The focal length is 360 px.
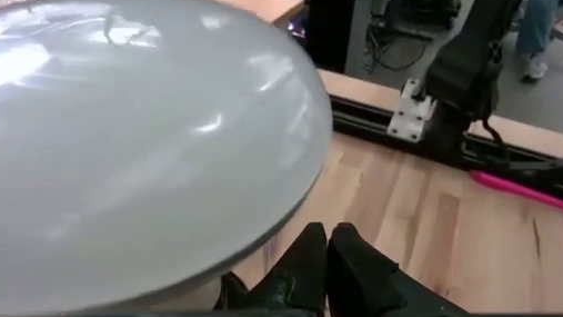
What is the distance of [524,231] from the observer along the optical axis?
1.438 ft

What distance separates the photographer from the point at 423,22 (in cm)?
302.5

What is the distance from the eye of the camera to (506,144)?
53.6cm

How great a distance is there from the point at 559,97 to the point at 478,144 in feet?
7.51

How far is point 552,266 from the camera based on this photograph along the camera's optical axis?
401 millimetres

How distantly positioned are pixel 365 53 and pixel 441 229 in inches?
79.59

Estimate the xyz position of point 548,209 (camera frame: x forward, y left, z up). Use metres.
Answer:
(0.465, -0.360, -0.069)

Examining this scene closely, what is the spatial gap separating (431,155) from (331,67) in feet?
6.31

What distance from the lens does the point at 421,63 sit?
260.9cm

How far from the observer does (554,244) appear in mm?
424

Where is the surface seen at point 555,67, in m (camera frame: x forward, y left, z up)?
(2.538, -1.985, 0.659)

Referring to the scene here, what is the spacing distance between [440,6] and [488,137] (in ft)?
9.42

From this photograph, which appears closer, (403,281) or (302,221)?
(403,281)

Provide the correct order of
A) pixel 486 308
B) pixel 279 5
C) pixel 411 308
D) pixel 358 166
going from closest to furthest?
pixel 411 308
pixel 486 308
pixel 358 166
pixel 279 5

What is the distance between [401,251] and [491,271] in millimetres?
103

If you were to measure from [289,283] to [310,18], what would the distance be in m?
2.44

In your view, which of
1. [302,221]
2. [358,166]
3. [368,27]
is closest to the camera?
[302,221]

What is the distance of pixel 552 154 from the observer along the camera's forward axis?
0.54 metres

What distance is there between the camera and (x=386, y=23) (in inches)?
108.38

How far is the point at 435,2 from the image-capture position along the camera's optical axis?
2940mm

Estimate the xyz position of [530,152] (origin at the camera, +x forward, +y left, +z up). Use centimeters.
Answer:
(51.8, -37.0, 0.8)

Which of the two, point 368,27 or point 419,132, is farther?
point 368,27
